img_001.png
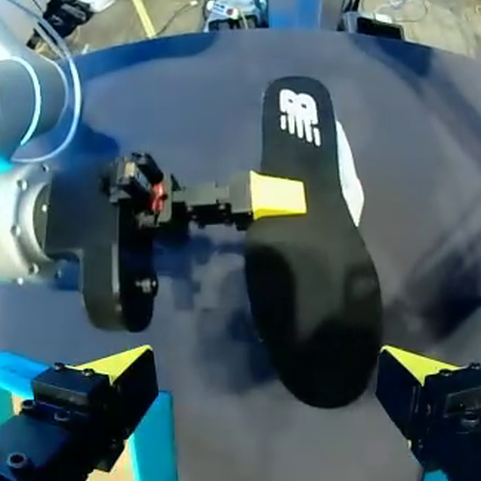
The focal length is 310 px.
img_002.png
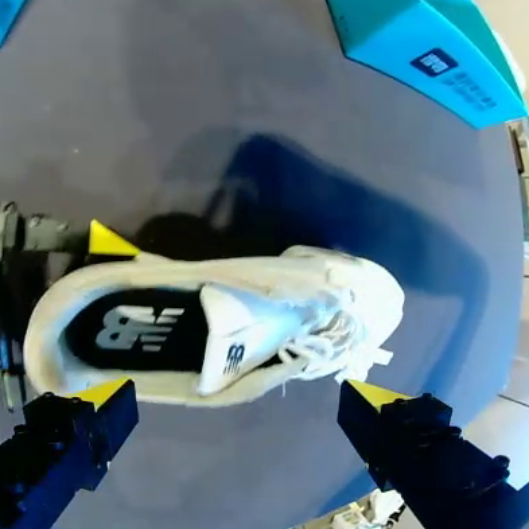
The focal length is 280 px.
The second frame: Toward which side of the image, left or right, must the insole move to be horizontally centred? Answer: right
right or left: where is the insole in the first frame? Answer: right
